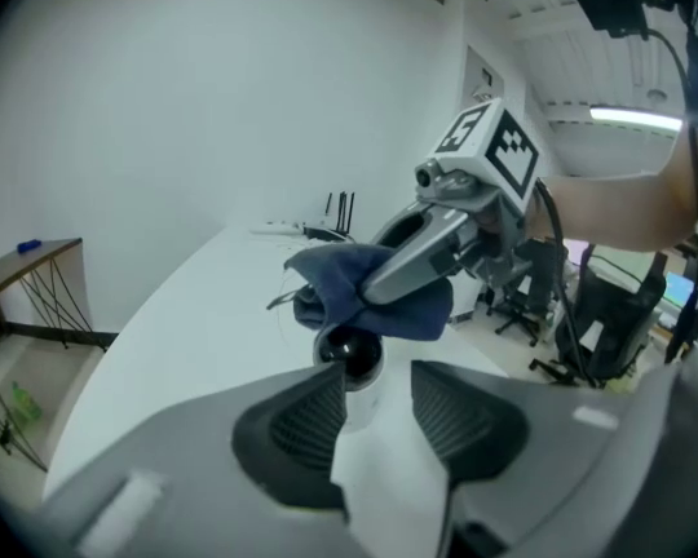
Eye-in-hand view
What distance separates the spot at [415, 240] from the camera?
I'd estimate 5.2 inches.

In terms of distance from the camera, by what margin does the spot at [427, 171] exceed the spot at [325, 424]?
Depth difference is 2.2 inches.

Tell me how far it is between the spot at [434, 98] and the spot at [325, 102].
About 26.4 inches, straight-line.

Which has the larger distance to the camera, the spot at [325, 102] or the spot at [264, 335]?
Looks like the spot at [325, 102].

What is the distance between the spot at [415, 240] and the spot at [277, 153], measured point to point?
Around 37.2 inches, point to point.

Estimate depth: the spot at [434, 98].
That's 32.2 inches.

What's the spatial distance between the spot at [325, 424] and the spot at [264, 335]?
Best guess: 9.3 inches.

